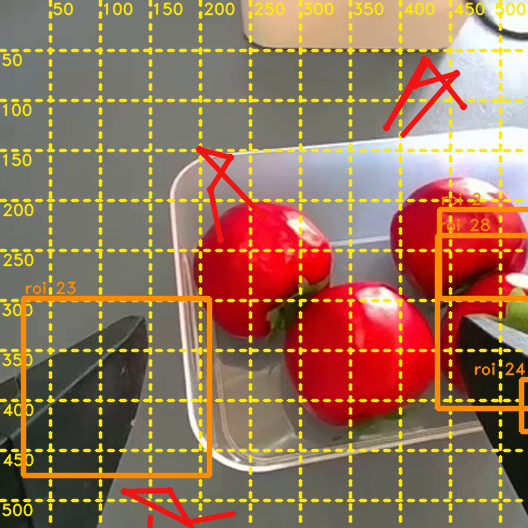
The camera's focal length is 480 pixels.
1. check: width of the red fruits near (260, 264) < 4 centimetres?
no
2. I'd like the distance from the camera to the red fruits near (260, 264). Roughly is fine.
The camera is 22 centimetres from the red fruits near (260, 264).
